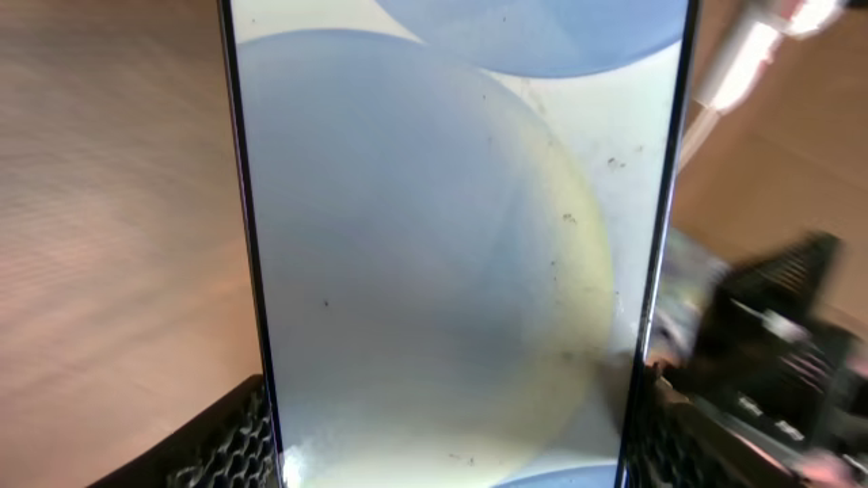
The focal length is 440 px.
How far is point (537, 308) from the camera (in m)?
0.085
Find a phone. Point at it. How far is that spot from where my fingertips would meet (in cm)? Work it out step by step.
Where the fingertips would meet: pixel (430, 400), depth ≈ 9.5 cm
Phone: pixel (459, 126), depth ≈ 7.4 cm
Ahead = object depth − fingertip depth = 7.4 − 9.5 = -2.1 cm
Right of the fingertips ≈ 0.5 cm
Down from the fingertips ≈ -5.4 cm
Straight-line distance = √(ahead² + right² + down²) = √((-2.1)² + 0.5² + (-5.4)²) = 5.8 cm
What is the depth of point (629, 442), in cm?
9.2
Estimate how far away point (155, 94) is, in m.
0.138
